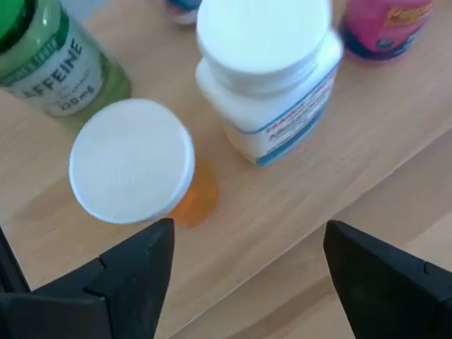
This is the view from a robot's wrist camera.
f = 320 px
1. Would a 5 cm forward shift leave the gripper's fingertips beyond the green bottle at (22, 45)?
yes
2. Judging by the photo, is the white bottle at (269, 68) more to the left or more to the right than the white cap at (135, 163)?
right
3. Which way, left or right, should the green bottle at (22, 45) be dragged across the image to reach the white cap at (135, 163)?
right
